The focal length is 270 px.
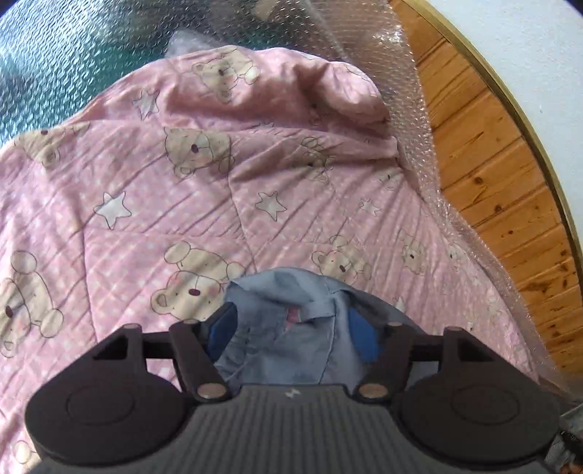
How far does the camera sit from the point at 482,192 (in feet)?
1.193

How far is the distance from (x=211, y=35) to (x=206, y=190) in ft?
0.745

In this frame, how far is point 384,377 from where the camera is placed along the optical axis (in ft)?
0.211

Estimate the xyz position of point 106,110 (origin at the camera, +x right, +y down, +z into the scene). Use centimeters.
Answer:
(-16.1, -11.8, 17.2)

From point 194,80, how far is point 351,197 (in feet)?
0.685

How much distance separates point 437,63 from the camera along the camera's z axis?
277mm

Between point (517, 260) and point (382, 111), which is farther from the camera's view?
point (517, 260)

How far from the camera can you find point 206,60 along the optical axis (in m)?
0.210

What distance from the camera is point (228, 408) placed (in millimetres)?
52

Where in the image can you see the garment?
(292,321)

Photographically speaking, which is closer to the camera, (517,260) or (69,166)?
(69,166)

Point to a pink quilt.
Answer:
(204, 190)

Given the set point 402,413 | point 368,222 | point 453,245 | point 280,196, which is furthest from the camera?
point 453,245

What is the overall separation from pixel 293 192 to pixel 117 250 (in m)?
0.166

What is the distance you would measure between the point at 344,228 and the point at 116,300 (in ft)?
0.712

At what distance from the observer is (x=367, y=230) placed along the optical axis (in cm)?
29.4

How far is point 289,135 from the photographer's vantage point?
259 mm

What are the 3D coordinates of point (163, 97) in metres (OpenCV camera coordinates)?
(-0.115, -0.133, 0.196)

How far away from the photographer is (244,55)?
222mm
